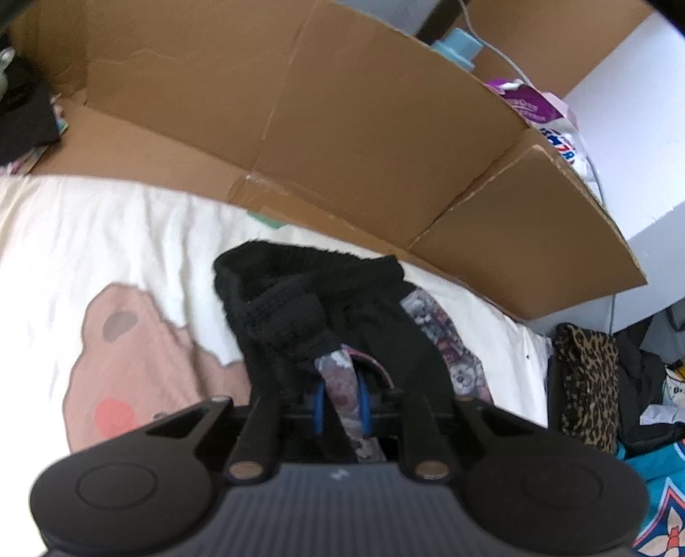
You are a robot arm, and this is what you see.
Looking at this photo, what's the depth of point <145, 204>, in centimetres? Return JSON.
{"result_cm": 24.7}
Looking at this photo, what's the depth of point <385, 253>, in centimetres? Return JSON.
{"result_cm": 35.3}
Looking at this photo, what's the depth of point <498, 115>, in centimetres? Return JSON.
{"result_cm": 21.1}
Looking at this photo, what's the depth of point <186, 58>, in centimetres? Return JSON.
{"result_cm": 22.8}
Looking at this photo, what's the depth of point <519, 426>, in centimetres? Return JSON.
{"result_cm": 7.1}
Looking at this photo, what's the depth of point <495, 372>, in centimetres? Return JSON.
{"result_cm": 31.1}
